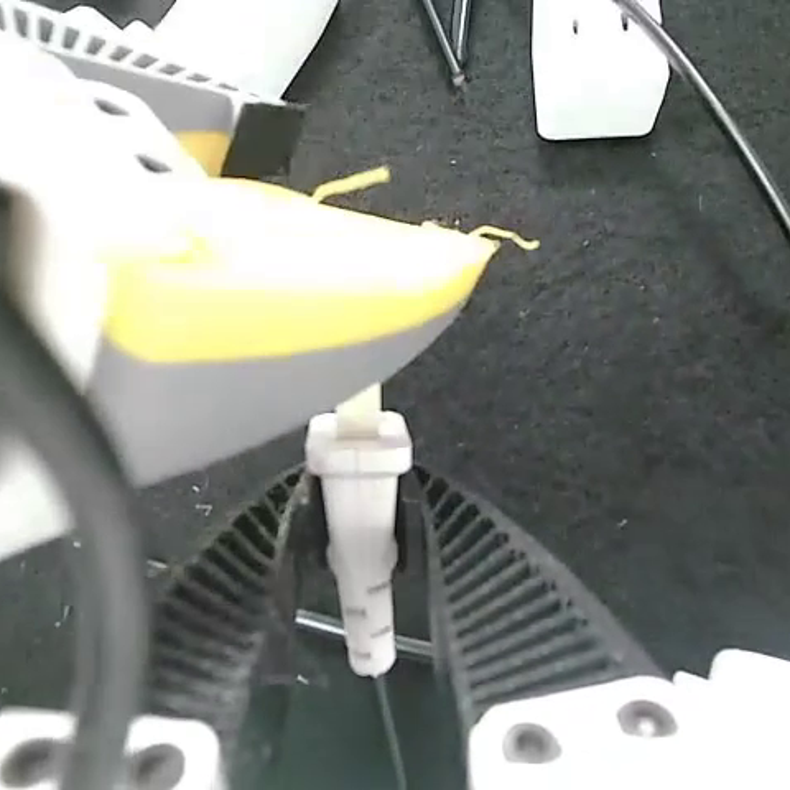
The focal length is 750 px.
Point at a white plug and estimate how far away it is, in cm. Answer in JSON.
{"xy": [599, 74], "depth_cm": 17.7}
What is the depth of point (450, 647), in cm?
8.9
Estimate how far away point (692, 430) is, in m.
0.171
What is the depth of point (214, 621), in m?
0.090
